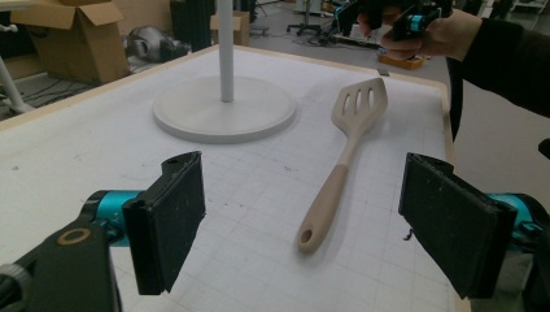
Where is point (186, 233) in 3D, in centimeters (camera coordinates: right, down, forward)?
(-2.7, 2.3, 8.4)

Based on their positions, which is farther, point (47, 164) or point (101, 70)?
point (101, 70)

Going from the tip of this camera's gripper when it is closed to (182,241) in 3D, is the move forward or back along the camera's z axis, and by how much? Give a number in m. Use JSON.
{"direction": "back", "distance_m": 0.032}

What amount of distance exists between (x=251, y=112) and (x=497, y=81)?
343 millimetres

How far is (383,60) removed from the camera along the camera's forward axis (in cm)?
286.1

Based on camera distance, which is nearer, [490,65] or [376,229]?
[376,229]

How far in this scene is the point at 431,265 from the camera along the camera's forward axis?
0.717 ft

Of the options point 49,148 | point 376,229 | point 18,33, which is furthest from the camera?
point 18,33

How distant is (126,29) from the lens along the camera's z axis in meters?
2.65

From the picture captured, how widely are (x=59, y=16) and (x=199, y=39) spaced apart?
1.05 meters

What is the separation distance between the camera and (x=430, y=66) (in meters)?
2.79

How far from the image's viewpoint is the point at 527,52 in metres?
0.36

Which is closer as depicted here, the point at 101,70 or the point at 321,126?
the point at 321,126

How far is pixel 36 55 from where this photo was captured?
6.770 ft

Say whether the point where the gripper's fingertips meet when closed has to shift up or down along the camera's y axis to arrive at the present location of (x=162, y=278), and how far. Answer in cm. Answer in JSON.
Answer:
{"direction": "down", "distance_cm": 2.3}

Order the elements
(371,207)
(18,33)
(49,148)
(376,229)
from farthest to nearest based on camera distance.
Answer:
(18,33)
(49,148)
(371,207)
(376,229)

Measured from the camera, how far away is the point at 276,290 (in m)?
0.20

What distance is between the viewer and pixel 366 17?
36.3cm

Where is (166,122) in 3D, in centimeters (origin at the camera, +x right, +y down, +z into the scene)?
(-13.7, -4.2, 35.5)

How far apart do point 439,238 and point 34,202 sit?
12.44 inches

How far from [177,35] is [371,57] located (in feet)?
6.89

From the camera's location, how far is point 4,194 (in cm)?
25.8

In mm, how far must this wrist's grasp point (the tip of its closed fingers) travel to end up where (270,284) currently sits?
121

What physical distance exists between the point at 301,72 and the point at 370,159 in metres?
0.30

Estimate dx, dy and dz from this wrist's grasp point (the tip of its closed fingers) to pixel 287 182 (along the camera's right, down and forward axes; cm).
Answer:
(0.3, 2.0, 17.8)

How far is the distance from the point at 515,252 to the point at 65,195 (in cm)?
31.9

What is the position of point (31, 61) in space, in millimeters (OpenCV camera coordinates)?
(-1784, -690, 2047)
